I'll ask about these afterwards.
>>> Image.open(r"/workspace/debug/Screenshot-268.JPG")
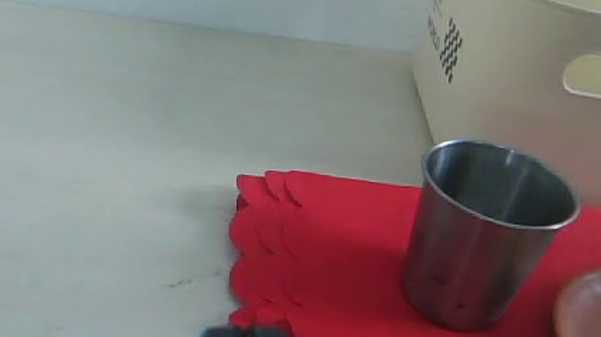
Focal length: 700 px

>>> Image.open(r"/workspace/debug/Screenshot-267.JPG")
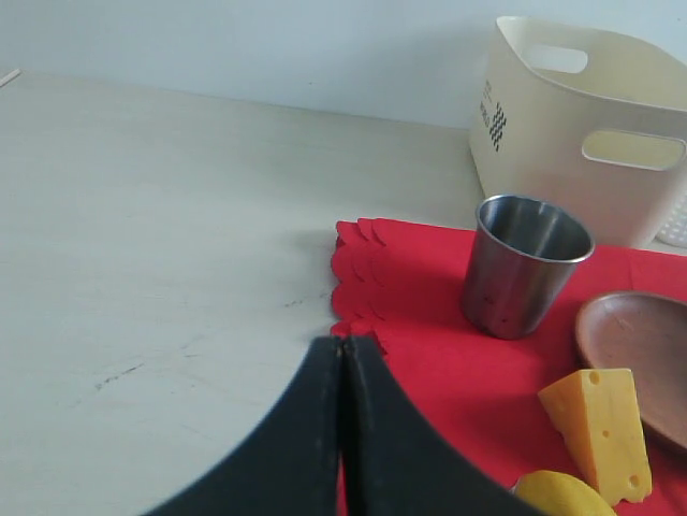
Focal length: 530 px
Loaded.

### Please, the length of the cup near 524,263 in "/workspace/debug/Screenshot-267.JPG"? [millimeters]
around 97 mm

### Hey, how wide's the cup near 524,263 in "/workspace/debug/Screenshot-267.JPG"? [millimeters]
around 64 mm

